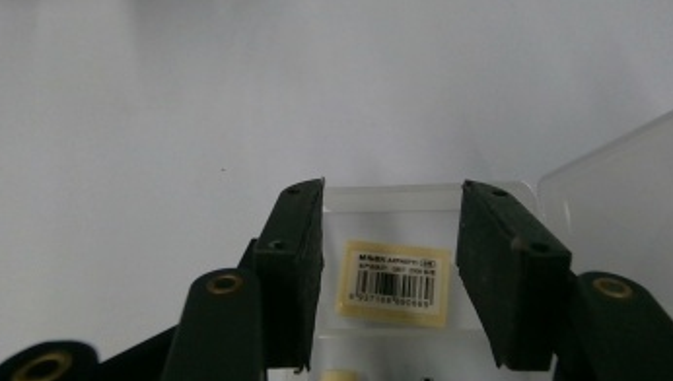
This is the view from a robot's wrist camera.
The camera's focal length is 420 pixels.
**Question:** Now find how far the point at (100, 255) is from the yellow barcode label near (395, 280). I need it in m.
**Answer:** 0.110

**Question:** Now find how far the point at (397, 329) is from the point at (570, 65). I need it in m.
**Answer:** 0.118

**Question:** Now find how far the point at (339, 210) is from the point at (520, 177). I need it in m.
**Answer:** 0.064

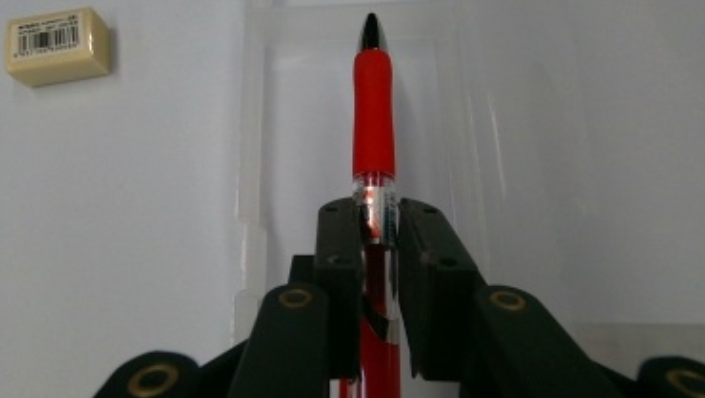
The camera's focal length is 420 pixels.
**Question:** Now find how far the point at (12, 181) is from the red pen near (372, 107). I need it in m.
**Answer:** 0.139

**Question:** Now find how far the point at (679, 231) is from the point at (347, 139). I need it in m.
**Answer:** 0.115

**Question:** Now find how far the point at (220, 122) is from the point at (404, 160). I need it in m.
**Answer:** 0.070

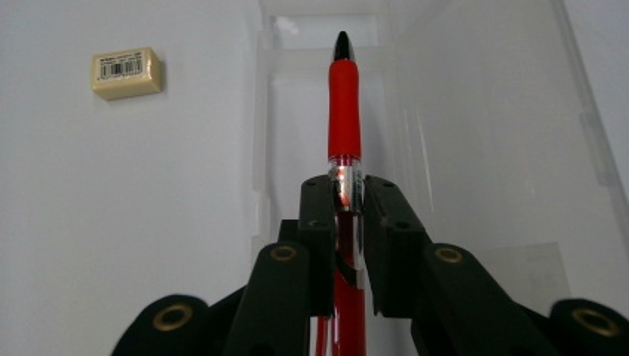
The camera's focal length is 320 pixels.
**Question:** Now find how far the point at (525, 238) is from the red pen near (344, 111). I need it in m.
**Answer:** 0.123

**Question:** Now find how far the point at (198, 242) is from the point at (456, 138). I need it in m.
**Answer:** 0.144

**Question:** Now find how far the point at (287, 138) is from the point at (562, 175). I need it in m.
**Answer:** 0.145

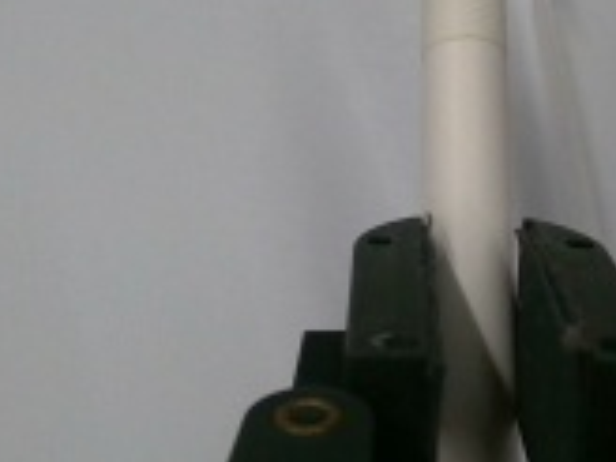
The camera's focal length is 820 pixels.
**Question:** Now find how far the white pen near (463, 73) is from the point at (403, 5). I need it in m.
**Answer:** 0.096

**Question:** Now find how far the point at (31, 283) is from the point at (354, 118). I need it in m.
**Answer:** 0.076

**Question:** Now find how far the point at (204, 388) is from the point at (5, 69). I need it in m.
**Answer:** 0.092

